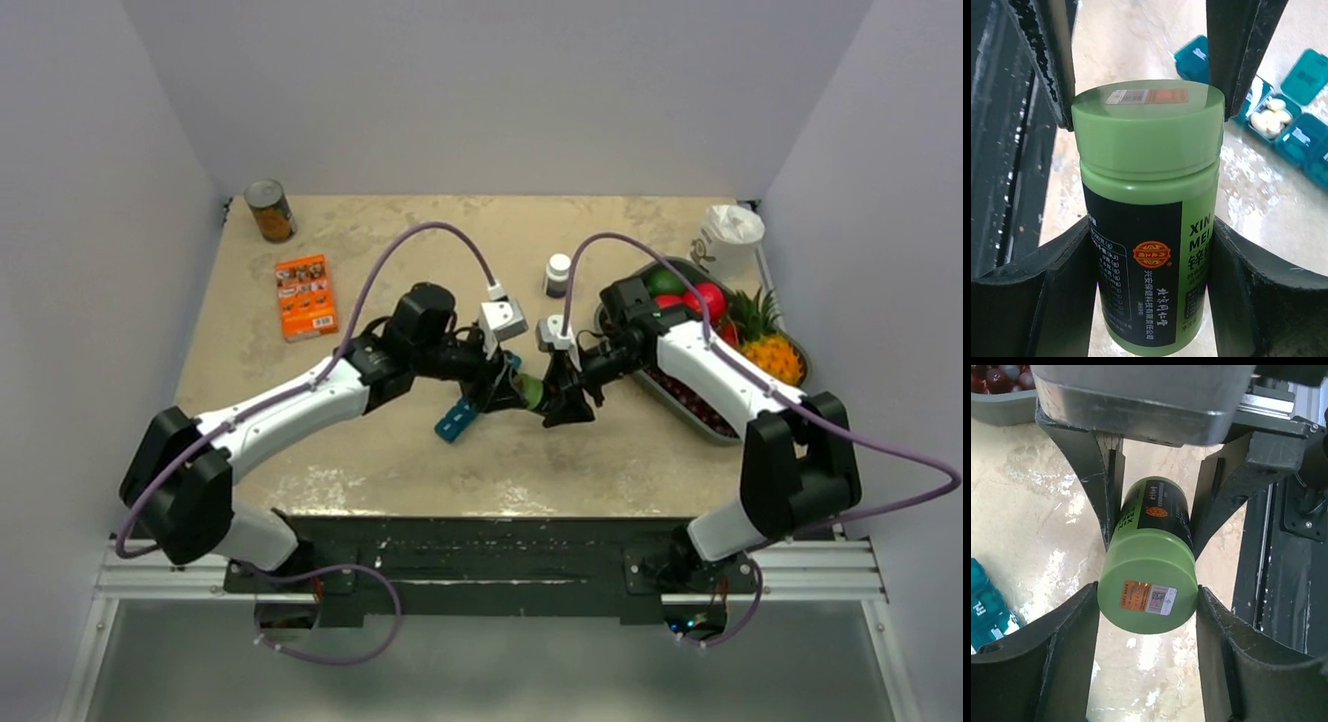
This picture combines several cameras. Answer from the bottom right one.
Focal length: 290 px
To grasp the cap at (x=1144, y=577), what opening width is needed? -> Maybe 4.5 cm.
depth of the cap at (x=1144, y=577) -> Approximately 13.4 cm.
